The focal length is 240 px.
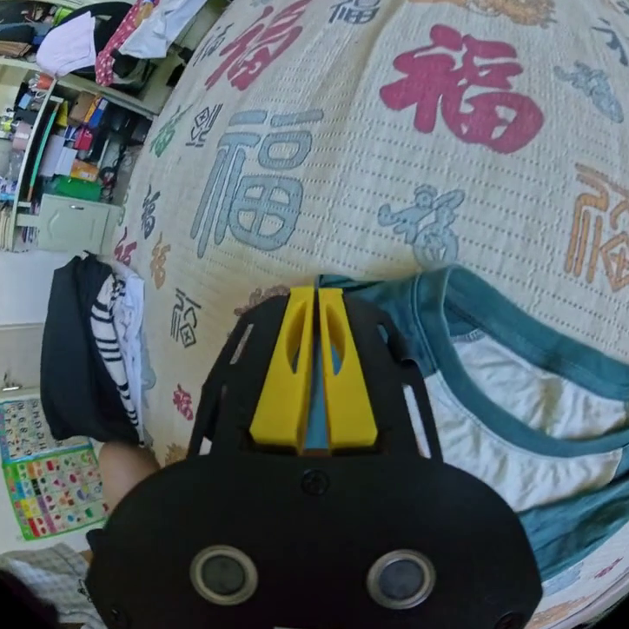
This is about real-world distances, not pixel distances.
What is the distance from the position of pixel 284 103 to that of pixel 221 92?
0.465 feet

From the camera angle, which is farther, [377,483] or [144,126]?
[144,126]

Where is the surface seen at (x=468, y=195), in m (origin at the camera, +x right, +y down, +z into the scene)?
(0.095, -0.071, 0.122)

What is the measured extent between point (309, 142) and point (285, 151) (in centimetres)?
2.5

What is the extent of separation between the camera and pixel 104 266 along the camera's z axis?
32.9cm

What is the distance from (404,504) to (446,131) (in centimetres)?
19.3

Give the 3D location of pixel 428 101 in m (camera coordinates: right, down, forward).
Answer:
(0.083, -0.150, 0.122)

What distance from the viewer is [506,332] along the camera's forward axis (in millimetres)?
118

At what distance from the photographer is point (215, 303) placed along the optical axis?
233 mm

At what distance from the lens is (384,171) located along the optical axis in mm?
145

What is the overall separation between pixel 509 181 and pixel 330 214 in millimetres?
124

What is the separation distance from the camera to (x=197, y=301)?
0.813 ft

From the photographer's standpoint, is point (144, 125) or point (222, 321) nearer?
point (222, 321)

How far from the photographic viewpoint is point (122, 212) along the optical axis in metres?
0.379

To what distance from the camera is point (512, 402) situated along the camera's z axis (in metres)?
0.117

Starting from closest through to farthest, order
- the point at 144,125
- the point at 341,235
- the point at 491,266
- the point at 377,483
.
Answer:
the point at 377,483 < the point at 491,266 < the point at 341,235 < the point at 144,125

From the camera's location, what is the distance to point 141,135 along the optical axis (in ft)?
4.060

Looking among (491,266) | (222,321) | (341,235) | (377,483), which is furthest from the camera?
(222,321)

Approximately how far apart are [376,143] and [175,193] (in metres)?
0.262

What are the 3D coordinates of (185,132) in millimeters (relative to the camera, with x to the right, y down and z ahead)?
(-188, -259, 263)

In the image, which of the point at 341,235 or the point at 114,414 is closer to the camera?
the point at 341,235

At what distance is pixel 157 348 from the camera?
30.1 centimetres

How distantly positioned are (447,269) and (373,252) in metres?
0.050
